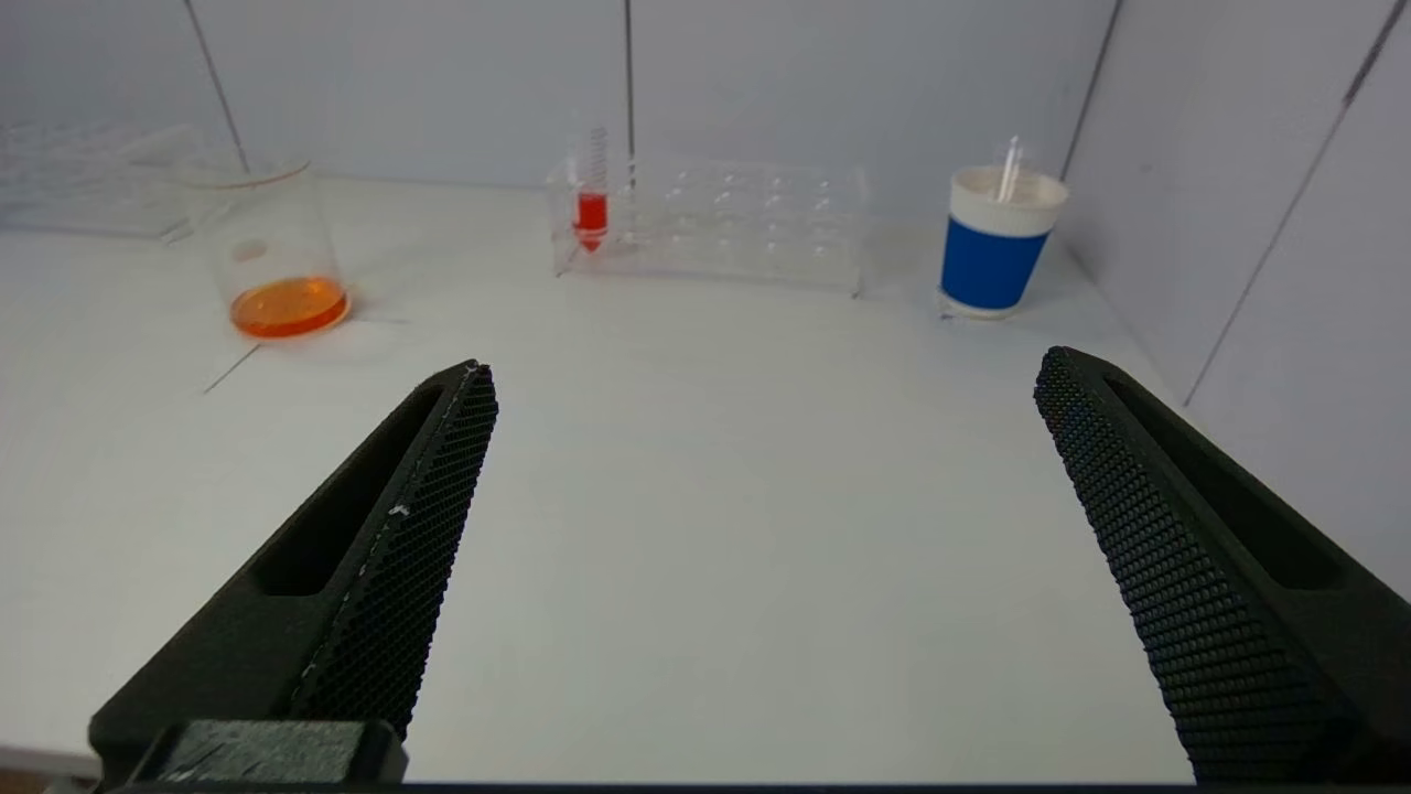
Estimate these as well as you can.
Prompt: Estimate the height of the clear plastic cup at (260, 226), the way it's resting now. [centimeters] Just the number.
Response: 10.4

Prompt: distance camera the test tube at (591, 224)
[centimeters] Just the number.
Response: 54.9

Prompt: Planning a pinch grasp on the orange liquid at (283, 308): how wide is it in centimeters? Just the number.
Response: 3.6

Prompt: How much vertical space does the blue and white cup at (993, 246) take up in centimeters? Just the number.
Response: 8.7

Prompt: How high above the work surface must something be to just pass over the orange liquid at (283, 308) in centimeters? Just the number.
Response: 3.3

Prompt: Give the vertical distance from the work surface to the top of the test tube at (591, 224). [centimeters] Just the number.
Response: 10.0

